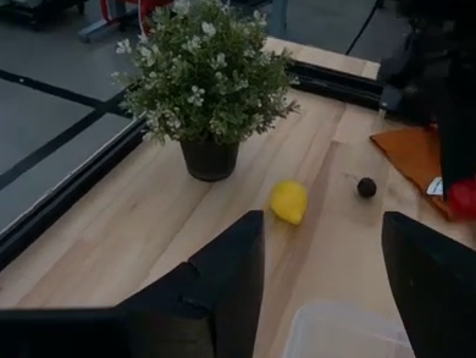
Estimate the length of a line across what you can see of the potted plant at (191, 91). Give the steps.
Physical span ≈ 16.7 cm
Edge pixels: (145, 136), (264, 21)
Span in the image = √((264 - 145)² + (136 - 21)²) = 165 px
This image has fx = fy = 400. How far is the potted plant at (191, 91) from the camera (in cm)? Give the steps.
Depth = focal length · physical span / span in the image = 400 · 16.7 / 165 = 40.5 cm
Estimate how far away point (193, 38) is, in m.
0.390
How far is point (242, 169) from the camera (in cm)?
54.6
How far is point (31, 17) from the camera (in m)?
2.732
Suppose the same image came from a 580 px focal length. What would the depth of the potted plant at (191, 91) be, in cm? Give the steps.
Depth = focal length · physical span / span in the image = 580 · 16.7 / 165 = 58.7 cm
